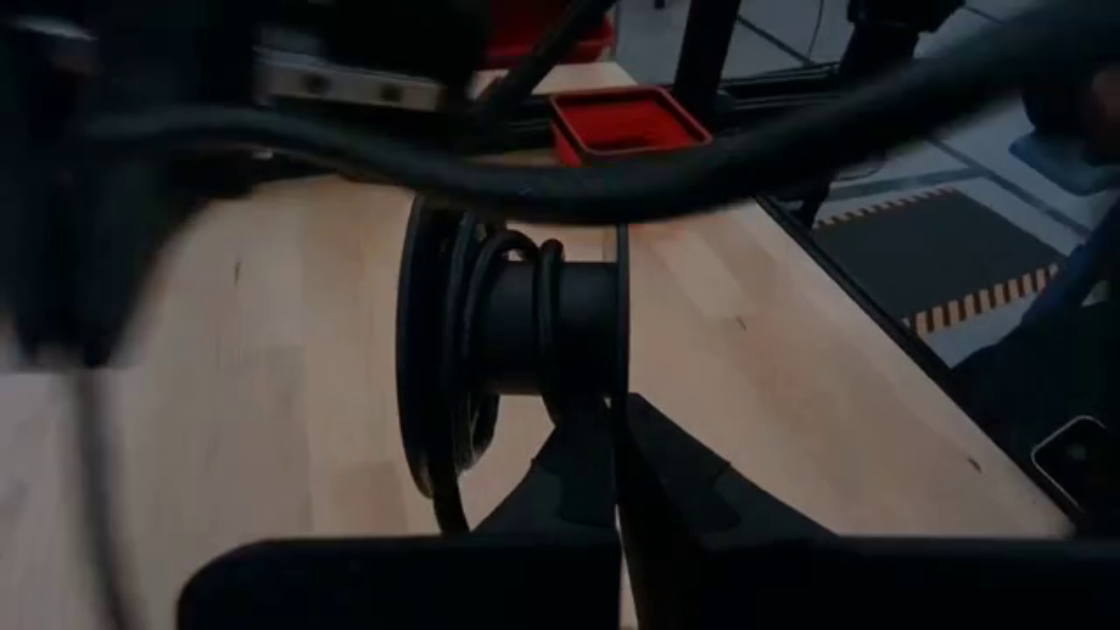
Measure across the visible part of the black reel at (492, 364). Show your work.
True span ≈ 4.3 cm
Opposite edges: (398, 364), (627, 364)
Span in the image = 627 − 398 = 229 px
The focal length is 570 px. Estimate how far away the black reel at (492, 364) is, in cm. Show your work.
Distance = focal length × true span ÷ span in the image = 570 × 4.3 ÷ 229 = 10.7 cm
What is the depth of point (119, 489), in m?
0.278
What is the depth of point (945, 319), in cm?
152.8
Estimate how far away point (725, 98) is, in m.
0.570
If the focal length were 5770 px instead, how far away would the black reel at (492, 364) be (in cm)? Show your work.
Distance = focal length × true span ÷ span in the image = 5770 × 4.3 ÷ 229 = 108.3 cm
